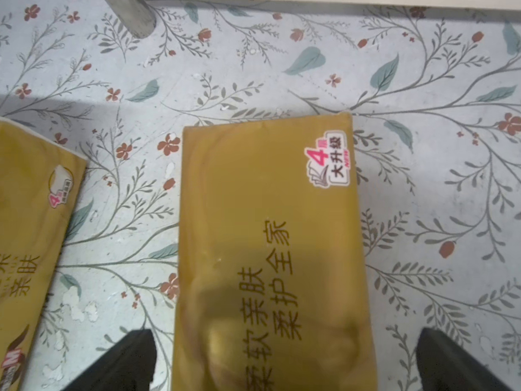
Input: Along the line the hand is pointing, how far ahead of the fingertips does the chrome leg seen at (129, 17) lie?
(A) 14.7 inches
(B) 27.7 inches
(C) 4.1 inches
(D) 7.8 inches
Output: D
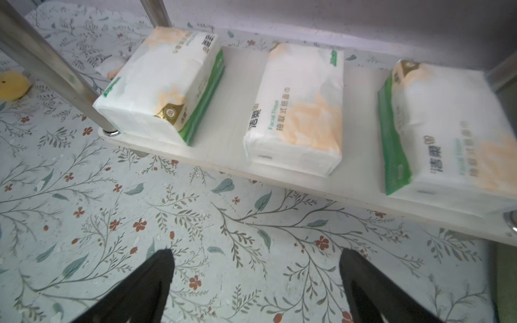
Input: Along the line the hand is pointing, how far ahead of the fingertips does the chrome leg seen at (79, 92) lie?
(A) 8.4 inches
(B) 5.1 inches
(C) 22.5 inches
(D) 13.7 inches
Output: B
